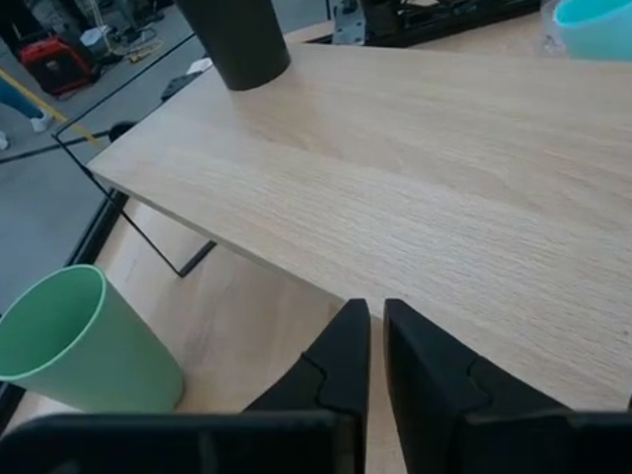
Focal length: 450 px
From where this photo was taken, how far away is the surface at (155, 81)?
356.3 centimeters.
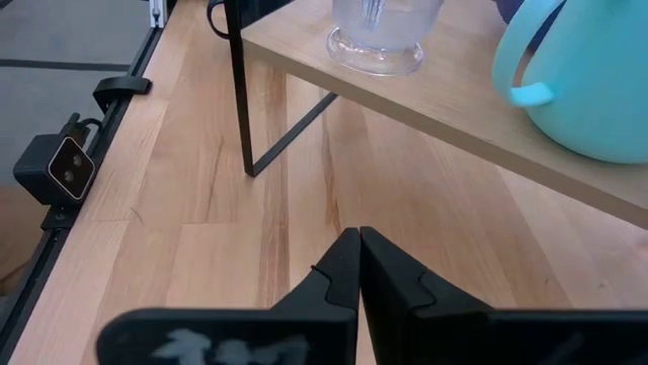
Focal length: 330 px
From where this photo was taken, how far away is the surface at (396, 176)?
34.8 centimeters.
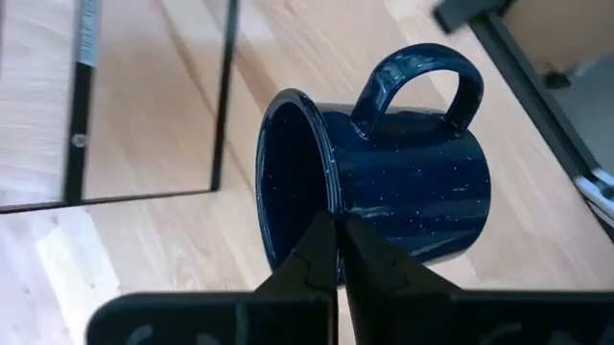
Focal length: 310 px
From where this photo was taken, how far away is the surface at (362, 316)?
7.5 centimeters.
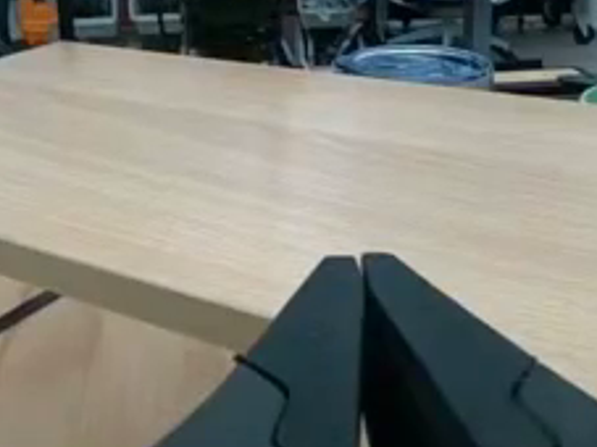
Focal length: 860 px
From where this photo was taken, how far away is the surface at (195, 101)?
34.5 centimeters.
